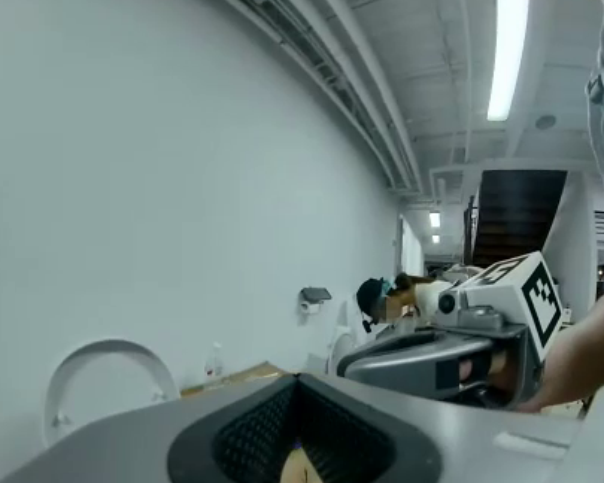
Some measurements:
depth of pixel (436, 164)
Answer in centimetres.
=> 288 cm
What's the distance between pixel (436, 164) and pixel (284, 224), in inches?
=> 109 in
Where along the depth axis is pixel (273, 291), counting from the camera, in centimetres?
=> 117 cm
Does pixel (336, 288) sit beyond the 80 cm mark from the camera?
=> yes
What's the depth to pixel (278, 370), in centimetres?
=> 105 cm
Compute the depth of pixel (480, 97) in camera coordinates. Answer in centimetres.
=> 154 cm
